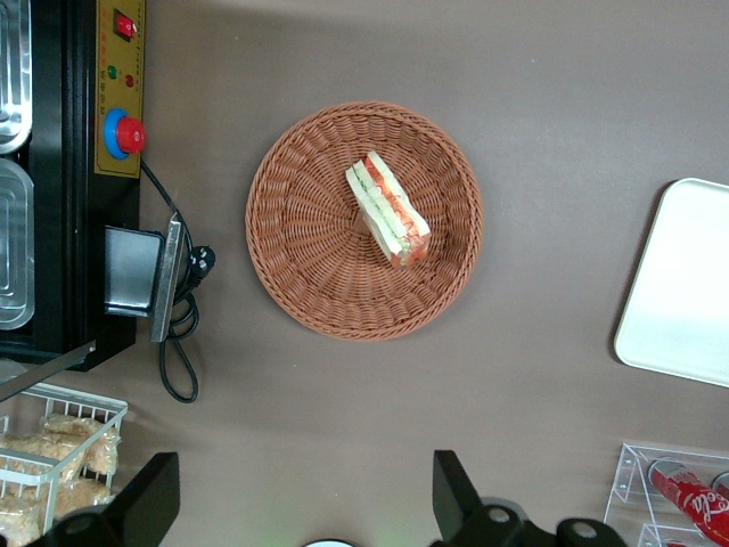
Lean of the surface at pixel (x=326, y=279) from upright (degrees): 87
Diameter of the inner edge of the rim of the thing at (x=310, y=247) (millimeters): 272
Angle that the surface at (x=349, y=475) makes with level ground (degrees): 0
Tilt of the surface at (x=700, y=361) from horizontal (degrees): 1
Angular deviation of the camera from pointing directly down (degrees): 8
